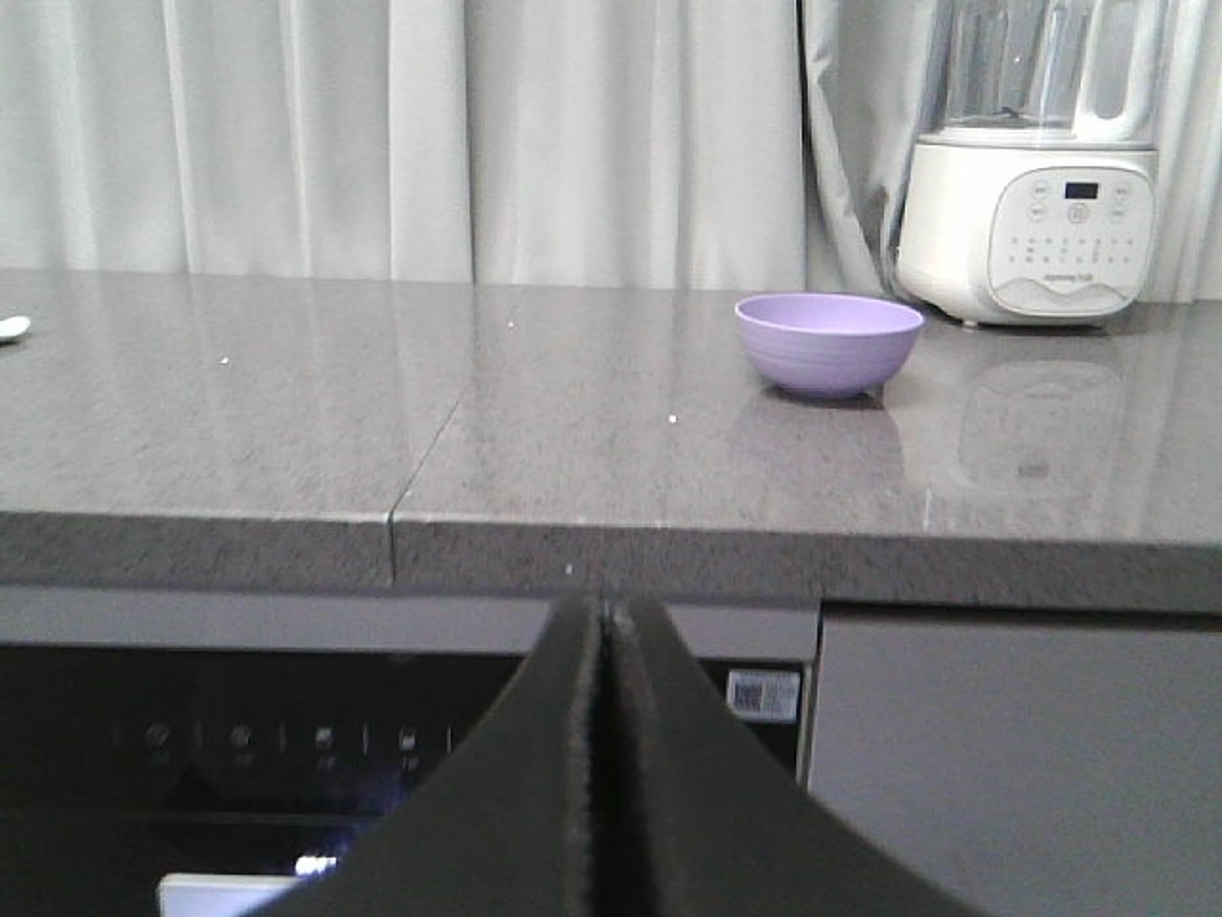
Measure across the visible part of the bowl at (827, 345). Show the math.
True size ≈ 11.3 cm
Edges: (743, 341), (909, 350)
Size in the image = √((909 − 743)² + (350 − 341)²) = 166 px
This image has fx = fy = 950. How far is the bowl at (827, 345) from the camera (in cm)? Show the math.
Depth = focal length × true size / size in the image = 950 × 11.3 / 166 = 64.7 cm
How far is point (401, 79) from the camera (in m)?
1.014
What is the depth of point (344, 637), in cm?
51.8
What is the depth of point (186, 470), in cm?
53.5
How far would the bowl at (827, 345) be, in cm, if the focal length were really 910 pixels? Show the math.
Depth = focal length × true size / size in the image = 910 × 11.3 / 166 = 61.9 cm
